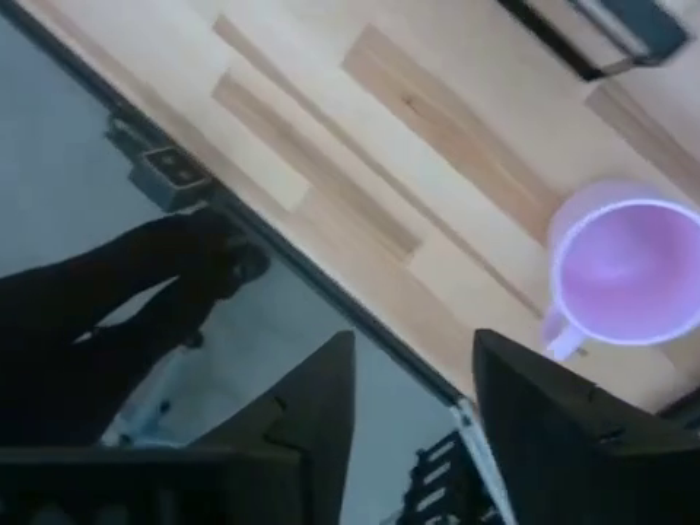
i need the depth for the pink mug located at x=638, y=273
Answer in a sentence. -> The range from the camera to the pink mug located at x=638, y=273 is 32.8 cm.
i need the depth for the spot at pixel x=325, y=69
Answer in a sentence. -> The range from the camera to the spot at pixel x=325, y=69 is 35.8 cm.
i need the depth for the spot at pixel x=495, y=207
Answer in a sentence. -> The range from the camera to the spot at pixel x=495, y=207 is 35.0 cm.
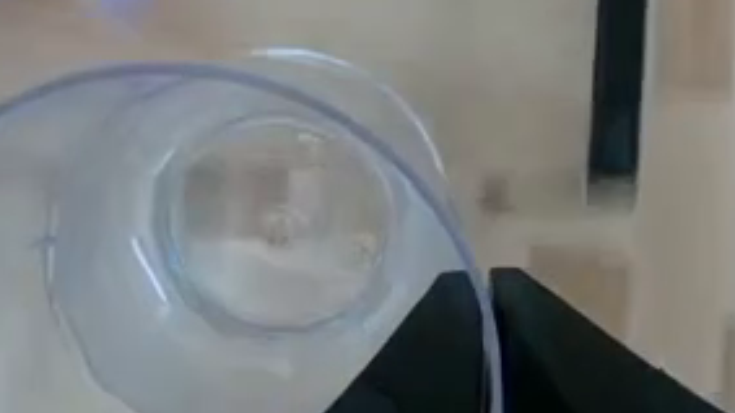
i need the depth for the spot at pixel x=310, y=240
Answer in a sentence. -> The range from the camera to the spot at pixel x=310, y=240 is 17.1 cm.
i need the depth for the spot at pixel x=476, y=24
Answer in a sentence. -> The range from the camera to the spot at pixel x=476, y=24 is 22.7 cm.
i need the depth for the spot at pixel x=645, y=351
Answer in a sentence. -> The range from the camera to the spot at pixel x=645, y=351 is 37.3 cm.
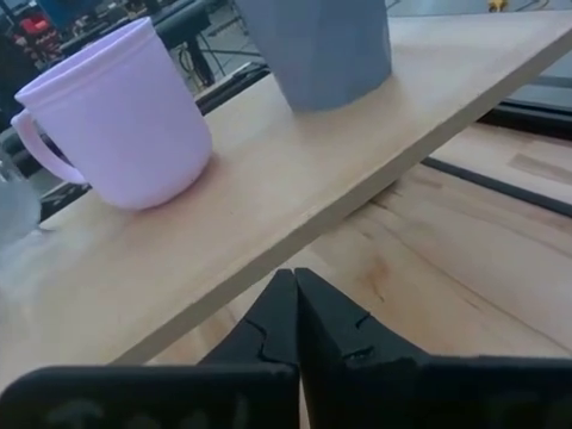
i need the depth for the spot at pixel x=117, y=308
Answer in a sentence. -> The range from the camera to the spot at pixel x=117, y=308 is 17.7 cm.
i need the depth for the spot at pixel x=292, y=131
Answer in a sentence. -> The range from the camera to the spot at pixel x=292, y=131 is 24.3 cm.
i need the depth for the spot at pixel x=38, y=116
Answer in a sentence. -> The range from the camera to the spot at pixel x=38, y=116 is 19.4 cm.
